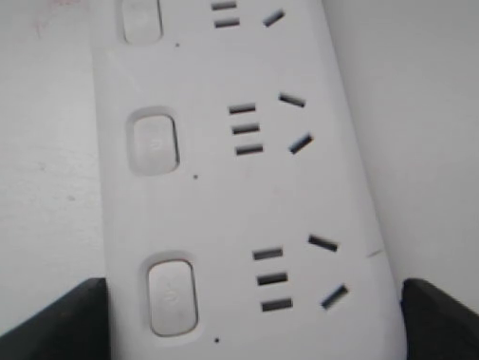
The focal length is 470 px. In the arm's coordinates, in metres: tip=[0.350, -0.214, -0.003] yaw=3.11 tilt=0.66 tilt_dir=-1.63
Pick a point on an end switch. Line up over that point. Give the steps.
End switch: pixel (173, 297)
Going straight down, the gripper lands at: (259, 331)
Offset right in the image ≈ -0.020 m
Offset up in the image ≈ 0.007 m
Image right, in the arm's axes = (cos(yaw), sin(yaw)) = (cos(3.11), sin(3.11)) = (-1.000, 0.032)
Image up, in the arm's axes = (-sin(yaw), cos(yaw)) = (-0.032, -1.000)
Move = offset right · image right + offset up · image up = -0.020 · (-1.000, 0.032) + 0.007 · (-0.032, -1.000) = (0.020, -0.008) m
New position = tip + move = (0.350, -0.214) + (0.020, -0.008) = (0.370, -0.222) m
Length of the move = √(0.020² + (-0.008)²) = 0.022 m
Already lined up (within 0.02 m)? 0.022 ≥ 0.02, so no
